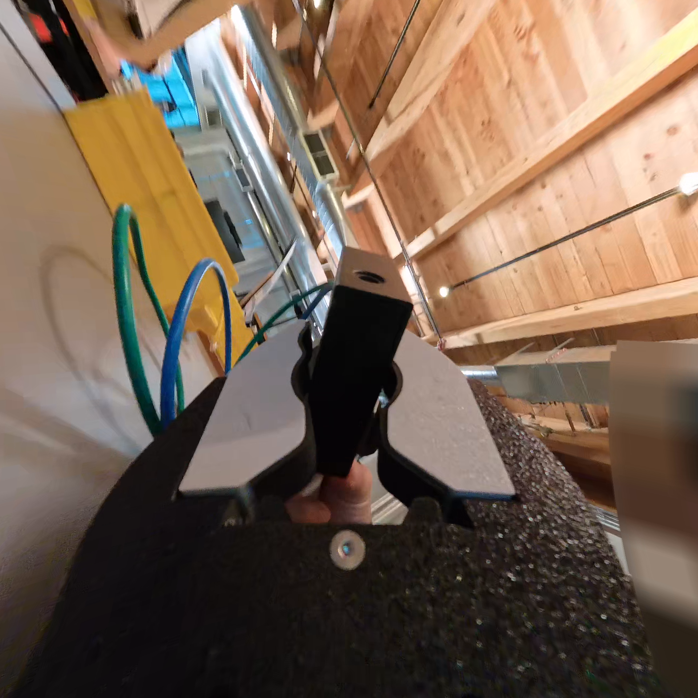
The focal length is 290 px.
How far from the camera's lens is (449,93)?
273.5cm

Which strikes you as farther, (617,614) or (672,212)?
(672,212)

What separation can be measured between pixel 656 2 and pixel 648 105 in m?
0.467

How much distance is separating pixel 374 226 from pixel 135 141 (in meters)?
4.668

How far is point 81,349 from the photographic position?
0.139 metres

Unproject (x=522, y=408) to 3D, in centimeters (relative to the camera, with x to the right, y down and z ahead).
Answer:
(210.6, 71.7, 355.4)

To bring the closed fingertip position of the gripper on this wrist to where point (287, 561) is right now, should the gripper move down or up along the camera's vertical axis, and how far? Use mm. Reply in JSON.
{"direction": "down", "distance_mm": 45}

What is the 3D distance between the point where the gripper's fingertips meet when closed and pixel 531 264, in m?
3.228

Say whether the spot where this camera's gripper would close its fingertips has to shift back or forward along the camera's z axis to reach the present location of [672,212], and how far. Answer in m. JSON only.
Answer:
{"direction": "forward", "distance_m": 1.706}

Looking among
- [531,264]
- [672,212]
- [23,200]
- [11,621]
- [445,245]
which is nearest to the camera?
[11,621]

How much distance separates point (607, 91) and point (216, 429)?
8.396ft

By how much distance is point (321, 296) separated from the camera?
5.635 feet

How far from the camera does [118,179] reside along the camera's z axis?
1.176 feet

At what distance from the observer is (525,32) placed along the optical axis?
6.830ft

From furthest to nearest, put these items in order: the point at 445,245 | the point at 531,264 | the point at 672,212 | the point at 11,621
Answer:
the point at 445,245, the point at 531,264, the point at 672,212, the point at 11,621

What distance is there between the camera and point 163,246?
0.364 m

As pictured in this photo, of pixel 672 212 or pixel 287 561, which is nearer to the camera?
pixel 287 561

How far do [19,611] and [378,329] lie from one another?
0.345ft

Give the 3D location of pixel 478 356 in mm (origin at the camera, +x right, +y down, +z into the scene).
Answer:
(1724, 104, 3907)

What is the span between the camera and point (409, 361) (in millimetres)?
99

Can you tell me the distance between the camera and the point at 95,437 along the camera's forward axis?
0.384ft

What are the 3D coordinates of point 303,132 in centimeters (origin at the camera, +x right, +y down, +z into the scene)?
(-58.8, -279.5, 377.5)

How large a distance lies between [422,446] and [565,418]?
389.7 cm

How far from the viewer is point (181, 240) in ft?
1.209

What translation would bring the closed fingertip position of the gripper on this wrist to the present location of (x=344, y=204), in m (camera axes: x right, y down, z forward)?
(-0.069, -2.189, 4.325)

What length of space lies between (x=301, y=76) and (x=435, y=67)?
10.320 feet
